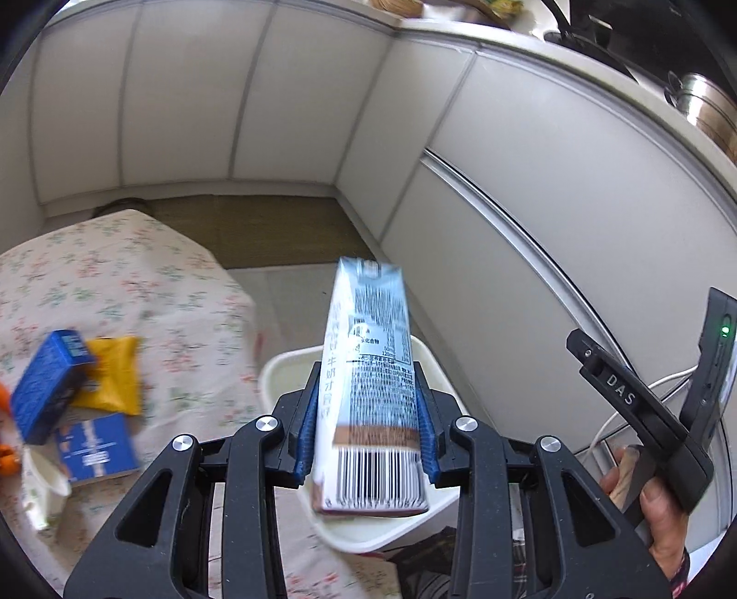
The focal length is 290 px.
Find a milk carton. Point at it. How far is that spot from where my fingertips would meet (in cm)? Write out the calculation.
Where the fingertips would meet: at (367, 375), depth ~ 13.1 cm
Milk carton: at (369, 383), depth ~ 9.8 cm
Forward = object depth - fingertip depth = 9.8 - 13.1 = -3.3 cm
Right of the fingertips ~ 0.1 cm
Down from the fingertips ~ -0.6 cm
Straight-line distance = sqrt(forward**2 + right**2 + down**2) = sqrt((-3.3)**2 + 0.1**2 + (-0.6)**2) = 3.4 cm
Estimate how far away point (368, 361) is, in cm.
10.5
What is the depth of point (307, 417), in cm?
8.4
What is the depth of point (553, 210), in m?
0.387
